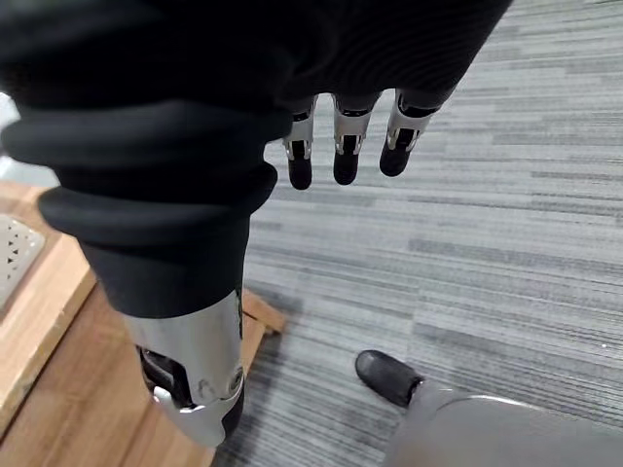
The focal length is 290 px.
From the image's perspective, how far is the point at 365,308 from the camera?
0.667 m

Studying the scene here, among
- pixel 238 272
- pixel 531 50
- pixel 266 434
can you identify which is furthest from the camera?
pixel 531 50

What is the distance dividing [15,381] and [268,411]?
477mm

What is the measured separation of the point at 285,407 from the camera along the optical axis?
24.37 inches

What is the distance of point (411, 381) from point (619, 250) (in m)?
0.511

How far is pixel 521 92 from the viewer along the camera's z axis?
851 millimetres

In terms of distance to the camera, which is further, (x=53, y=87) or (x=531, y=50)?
(x=531, y=50)

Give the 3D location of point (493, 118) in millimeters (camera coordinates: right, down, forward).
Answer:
(537, -361, 831)

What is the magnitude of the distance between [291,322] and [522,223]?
0.577 meters

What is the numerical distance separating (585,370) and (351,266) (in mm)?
468

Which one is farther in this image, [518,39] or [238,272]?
[518,39]

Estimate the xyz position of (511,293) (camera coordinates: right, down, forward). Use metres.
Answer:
(0.428, 0.099, 0.604)

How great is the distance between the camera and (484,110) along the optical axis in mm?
853

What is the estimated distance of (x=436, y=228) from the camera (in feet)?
2.339

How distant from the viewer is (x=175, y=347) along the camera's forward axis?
2.49 inches

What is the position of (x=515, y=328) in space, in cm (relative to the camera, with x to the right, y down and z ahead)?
(41.4, 16.3, 57.4)

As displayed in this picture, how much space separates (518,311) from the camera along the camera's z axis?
0.585 m

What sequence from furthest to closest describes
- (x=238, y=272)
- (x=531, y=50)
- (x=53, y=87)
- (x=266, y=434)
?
1. (x=531, y=50)
2. (x=266, y=434)
3. (x=238, y=272)
4. (x=53, y=87)

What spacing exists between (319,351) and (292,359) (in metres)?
0.065

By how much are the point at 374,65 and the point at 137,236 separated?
60mm

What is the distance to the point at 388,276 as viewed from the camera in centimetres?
68.7

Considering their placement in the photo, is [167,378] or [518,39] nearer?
[167,378]

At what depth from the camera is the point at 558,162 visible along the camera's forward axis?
0.717 m
